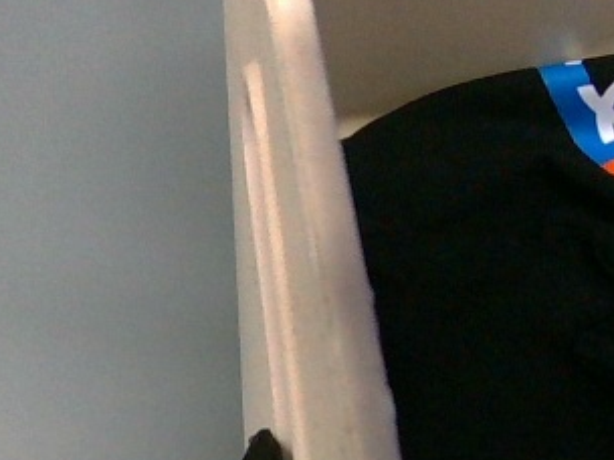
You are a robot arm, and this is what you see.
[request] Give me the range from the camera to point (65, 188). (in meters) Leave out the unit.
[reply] 0.358
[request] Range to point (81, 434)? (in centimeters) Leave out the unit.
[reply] 31.5
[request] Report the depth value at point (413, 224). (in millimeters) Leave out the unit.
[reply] 262
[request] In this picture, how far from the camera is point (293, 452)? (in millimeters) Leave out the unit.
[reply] 87
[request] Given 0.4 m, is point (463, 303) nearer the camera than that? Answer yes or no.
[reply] Yes.
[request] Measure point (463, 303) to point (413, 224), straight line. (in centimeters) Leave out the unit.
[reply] 2.9
